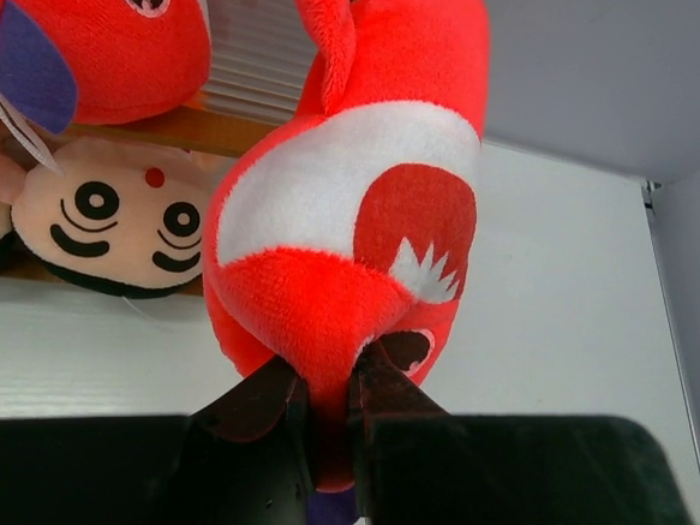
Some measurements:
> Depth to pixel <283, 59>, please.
38.2 cm
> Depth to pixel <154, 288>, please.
28.3 cm
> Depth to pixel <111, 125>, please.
22.2 cm
